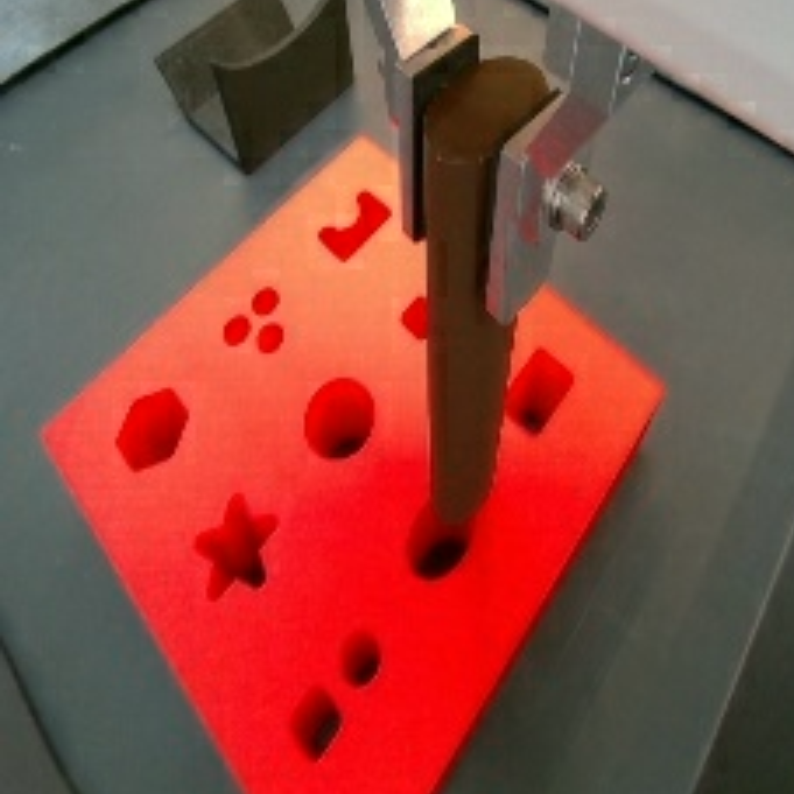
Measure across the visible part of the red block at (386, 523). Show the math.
Real size ≈ 22.9 cm
Edge pixels: (172, 308), (515, 652)
Size in the image = √((515 - 172)² + (652 - 308)²) = 486 px
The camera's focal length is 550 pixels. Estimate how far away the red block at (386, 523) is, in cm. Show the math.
Depth = focal length · real size / size in the image = 550 · 22.9 / 486 = 25.9 cm
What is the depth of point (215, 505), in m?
0.259
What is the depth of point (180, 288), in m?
0.381
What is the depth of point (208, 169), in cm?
43.2
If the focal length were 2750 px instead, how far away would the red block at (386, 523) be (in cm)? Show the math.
Depth = focal length · real size / size in the image = 2750 · 22.9 / 486 = 129.6 cm
